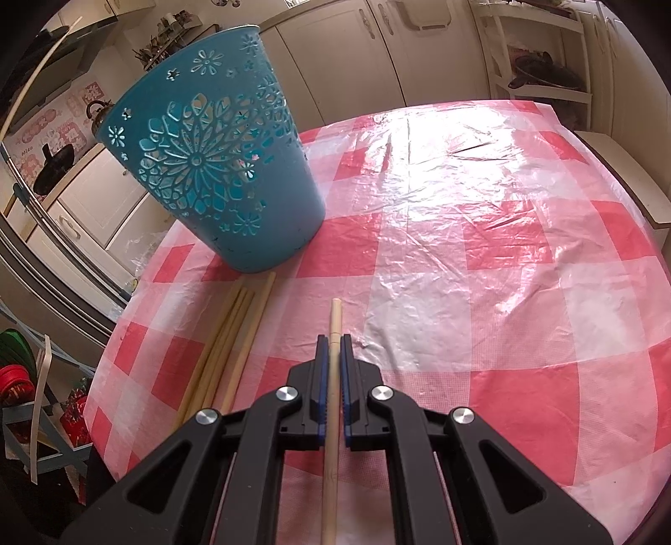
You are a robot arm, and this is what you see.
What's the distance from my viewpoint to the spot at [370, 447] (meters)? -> approximately 0.069 meters
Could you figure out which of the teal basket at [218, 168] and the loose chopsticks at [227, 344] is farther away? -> the loose chopsticks
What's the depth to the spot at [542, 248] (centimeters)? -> approximately 11.3 centimeters
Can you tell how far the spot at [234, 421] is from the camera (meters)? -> approximately 0.073 meters
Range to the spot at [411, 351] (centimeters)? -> approximately 11.7 centimeters
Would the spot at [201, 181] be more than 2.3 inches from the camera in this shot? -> yes
